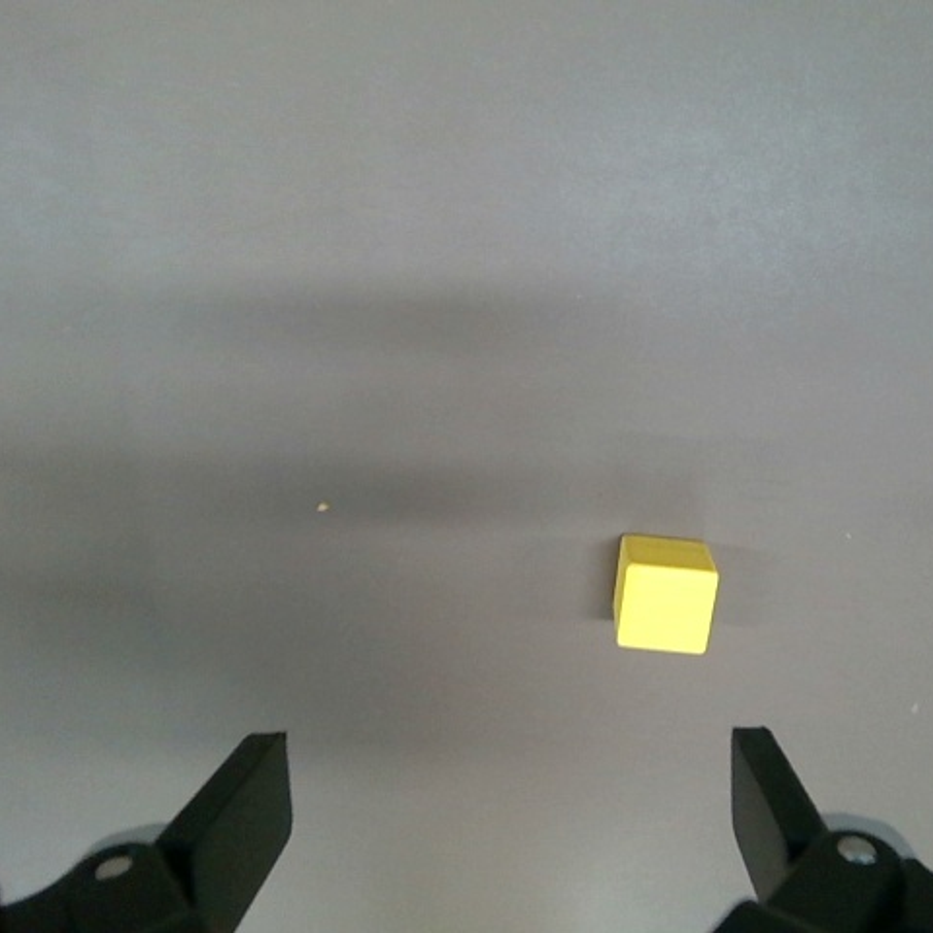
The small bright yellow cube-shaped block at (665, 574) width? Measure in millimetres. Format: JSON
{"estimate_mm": 53}
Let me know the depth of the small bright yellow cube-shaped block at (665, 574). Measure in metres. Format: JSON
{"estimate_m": 0.408}
